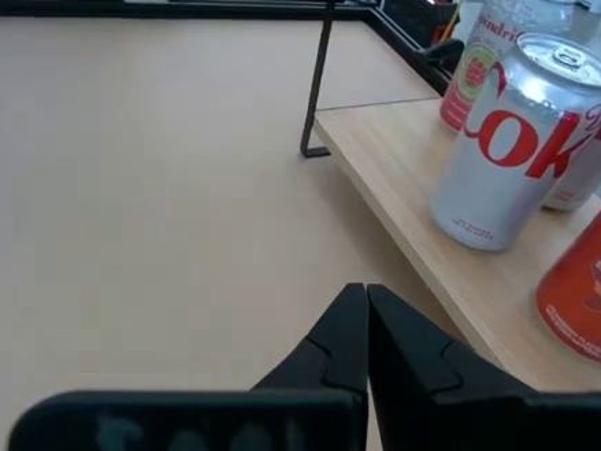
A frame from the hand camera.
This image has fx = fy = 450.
> Give the depth of the silver-topped can located at (542, 102) relative to the camera.
22.0 cm.
> What is the true length of the silver-topped can located at (542, 102), not its size in pixels?
12.9 cm.
> Verify: width of the silver-topped can located at (542, 102) > 10 cm? Reply YES or NO.
NO.
